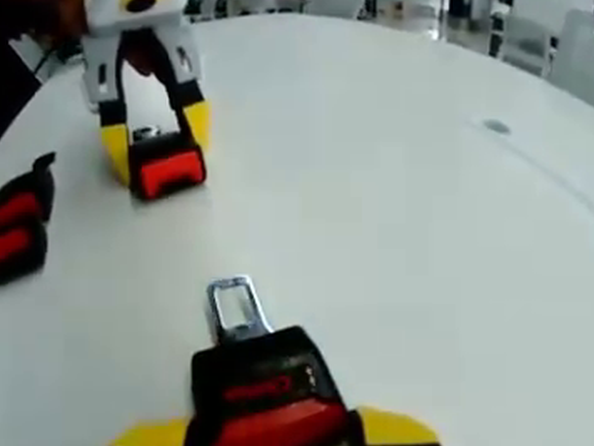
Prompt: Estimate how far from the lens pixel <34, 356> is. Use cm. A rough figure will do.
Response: 13 centimeters

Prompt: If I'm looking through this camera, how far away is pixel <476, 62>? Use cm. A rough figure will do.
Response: 72 centimeters

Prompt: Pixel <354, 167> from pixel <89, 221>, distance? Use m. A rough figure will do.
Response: 0.20 meters

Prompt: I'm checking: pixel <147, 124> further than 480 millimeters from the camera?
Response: no

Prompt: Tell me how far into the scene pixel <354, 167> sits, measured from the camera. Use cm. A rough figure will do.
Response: 27 centimeters

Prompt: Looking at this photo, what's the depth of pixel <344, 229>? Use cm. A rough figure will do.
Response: 21 centimeters

